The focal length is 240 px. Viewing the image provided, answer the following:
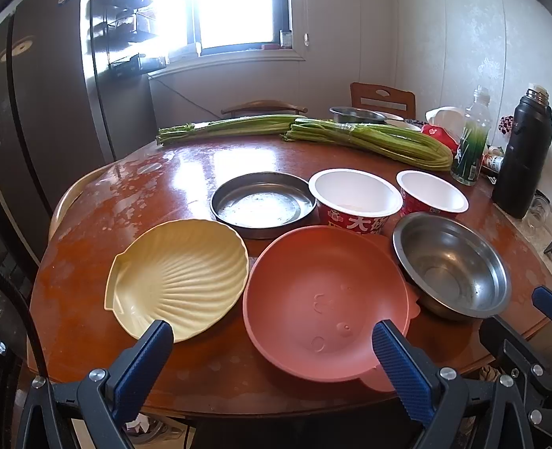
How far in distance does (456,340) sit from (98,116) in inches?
44.92

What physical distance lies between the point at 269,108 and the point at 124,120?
0.802 metres

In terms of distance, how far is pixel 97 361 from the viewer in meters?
0.147

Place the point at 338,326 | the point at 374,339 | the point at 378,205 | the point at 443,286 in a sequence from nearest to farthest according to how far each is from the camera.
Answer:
the point at 374,339
the point at 338,326
the point at 443,286
the point at 378,205

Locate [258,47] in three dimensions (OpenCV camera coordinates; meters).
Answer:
(-0.102, -1.086, 1.191)

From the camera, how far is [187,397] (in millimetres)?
135

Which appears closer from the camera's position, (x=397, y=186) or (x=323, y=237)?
(x=323, y=237)

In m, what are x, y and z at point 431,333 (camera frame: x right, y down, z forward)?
(0.141, 0.094, 0.169)

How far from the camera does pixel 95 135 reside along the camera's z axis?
0.696 meters

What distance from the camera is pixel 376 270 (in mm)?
211

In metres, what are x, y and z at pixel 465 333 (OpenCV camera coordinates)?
(0.184, 0.098, 0.162)

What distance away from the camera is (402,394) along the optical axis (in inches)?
2.65

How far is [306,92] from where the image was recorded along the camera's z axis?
1331 millimetres

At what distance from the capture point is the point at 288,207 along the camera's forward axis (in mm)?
326

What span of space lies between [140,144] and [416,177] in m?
1.241

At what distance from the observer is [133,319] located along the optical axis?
6.82 inches

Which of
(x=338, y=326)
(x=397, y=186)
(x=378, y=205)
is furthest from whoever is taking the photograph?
(x=397, y=186)

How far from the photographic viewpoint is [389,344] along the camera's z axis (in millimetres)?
87

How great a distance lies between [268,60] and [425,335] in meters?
1.484

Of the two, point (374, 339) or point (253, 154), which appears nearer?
point (374, 339)

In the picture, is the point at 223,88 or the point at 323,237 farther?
the point at 223,88

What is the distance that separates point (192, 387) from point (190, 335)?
42 mm

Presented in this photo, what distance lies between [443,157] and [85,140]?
1149mm
